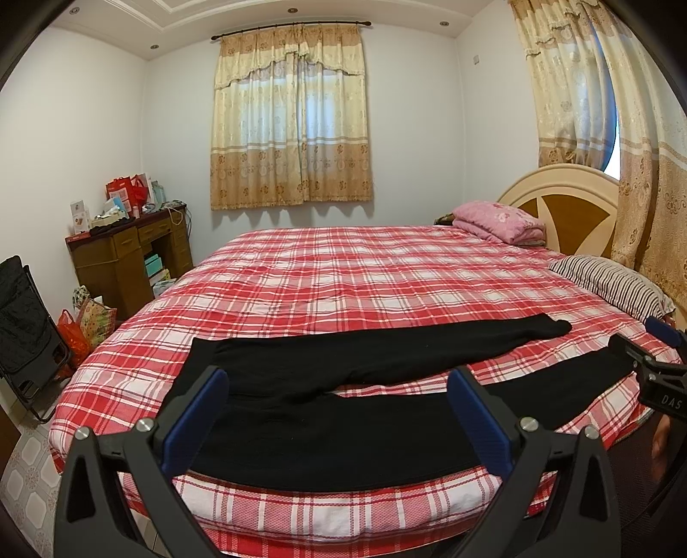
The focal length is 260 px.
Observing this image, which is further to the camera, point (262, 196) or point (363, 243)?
point (262, 196)

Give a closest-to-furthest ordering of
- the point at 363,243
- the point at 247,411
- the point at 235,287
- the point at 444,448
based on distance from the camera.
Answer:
the point at 444,448 < the point at 247,411 < the point at 235,287 < the point at 363,243

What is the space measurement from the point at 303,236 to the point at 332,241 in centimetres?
23.5

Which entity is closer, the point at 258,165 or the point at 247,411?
the point at 247,411

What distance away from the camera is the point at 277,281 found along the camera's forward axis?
799mm

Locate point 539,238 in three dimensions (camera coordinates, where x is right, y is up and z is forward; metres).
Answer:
(1.246, 0.337, 1.213)

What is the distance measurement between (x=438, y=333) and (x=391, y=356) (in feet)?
0.441

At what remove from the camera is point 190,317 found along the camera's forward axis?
56.8cm

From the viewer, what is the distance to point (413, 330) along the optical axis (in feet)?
1.734

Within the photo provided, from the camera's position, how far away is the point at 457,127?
6.725 ft

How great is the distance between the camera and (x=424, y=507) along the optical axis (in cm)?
21.8

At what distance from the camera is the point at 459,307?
61.9 centimetres

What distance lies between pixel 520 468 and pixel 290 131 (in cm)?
252.1

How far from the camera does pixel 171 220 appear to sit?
202.8 cm

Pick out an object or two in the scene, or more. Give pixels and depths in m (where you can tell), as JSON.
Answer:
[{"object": "dark brown wooden desk", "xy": [125, 253], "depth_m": 1.407}, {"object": "patterned tile floor", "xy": [25, 463]}]

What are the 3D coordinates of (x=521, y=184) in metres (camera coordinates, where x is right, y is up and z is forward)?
(1.323, 0.771, 1.400)

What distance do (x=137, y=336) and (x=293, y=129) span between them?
2.201m

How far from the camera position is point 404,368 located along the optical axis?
0.415 metres
